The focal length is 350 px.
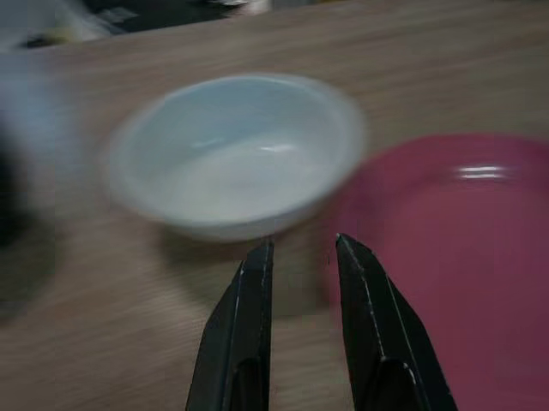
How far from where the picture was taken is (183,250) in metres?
0.21

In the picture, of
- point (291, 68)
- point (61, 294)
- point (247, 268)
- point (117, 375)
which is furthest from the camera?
point (291, 68)

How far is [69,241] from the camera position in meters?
0.22

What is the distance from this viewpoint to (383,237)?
20.0cm

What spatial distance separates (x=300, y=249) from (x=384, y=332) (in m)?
0.14

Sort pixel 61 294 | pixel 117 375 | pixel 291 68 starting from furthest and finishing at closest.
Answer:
1. pixel 291 68
2. pixel 61 294
3. pixel 117 375

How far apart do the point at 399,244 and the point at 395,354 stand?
0.467ft

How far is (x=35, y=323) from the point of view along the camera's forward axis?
18.4 cm

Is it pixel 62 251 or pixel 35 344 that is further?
pixel 62 251

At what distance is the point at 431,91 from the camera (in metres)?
0.32

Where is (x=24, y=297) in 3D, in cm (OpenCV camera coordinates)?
(-14.0, 5.2, 19.5)

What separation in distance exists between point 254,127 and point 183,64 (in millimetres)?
180

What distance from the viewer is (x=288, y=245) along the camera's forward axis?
208 millimetres

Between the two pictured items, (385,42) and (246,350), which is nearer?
(246,350)

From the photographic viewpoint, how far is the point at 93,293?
0.638 ft

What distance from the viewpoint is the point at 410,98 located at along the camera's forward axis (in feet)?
1.04

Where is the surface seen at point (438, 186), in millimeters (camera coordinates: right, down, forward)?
(107, -12, 228)

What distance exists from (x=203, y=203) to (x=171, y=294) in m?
0.06

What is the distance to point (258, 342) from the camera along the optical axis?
0.07m

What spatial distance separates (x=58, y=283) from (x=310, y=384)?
0.15 m

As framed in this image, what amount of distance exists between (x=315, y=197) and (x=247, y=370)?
0.12 metres

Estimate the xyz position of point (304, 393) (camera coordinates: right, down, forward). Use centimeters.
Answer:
(1.3, 8.2, 15.0)

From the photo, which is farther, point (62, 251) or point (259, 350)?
point (62, 251)
